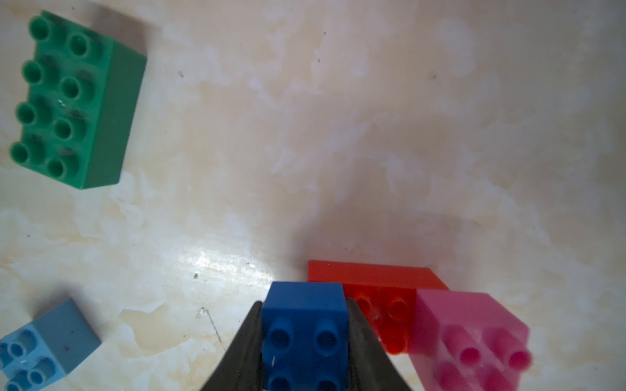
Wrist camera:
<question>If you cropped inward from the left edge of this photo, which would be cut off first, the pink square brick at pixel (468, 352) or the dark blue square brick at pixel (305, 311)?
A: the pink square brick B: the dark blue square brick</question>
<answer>B</answer>
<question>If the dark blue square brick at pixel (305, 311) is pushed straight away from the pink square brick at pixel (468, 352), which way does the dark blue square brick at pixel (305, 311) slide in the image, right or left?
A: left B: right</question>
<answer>A</answer>
